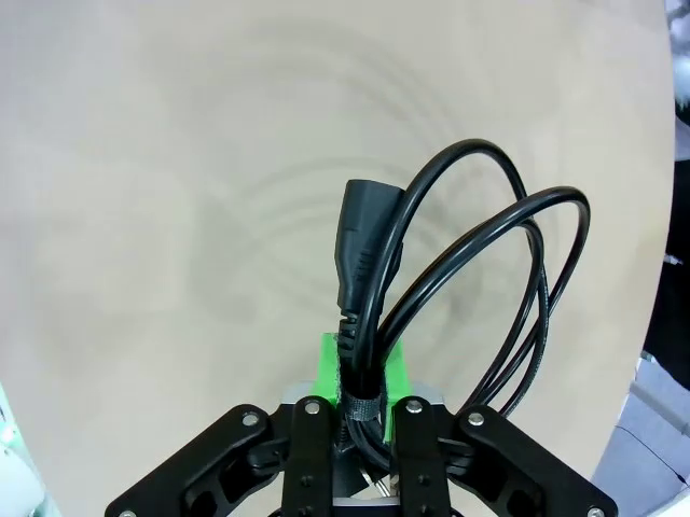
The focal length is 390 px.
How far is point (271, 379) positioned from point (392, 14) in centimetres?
25.2

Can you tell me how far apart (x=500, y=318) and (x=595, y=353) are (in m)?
0.117

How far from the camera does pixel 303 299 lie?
0.243m

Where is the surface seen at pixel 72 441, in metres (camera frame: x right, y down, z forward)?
(-0.235, 0.149, 0.251)

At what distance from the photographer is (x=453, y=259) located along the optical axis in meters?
0.126

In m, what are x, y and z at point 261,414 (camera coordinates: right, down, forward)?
(-0.023, 0.040, 0.099)

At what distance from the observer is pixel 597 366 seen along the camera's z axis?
0.957 feet

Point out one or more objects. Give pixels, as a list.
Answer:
- coiled cable [367,242]

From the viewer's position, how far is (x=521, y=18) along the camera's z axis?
21.2 cm

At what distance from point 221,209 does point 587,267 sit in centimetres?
26.8

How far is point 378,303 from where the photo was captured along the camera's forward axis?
0.127 metres

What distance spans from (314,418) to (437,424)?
0.034 m

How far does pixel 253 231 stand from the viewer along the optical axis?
229 millimetres

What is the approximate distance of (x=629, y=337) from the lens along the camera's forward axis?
0.951ft

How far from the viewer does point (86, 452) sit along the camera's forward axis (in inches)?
10.05

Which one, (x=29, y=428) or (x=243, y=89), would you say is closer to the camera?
(x=243, y=89)

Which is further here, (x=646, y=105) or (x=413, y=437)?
(x=646, y=105)

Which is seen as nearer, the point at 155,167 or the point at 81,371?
the point at 155,167
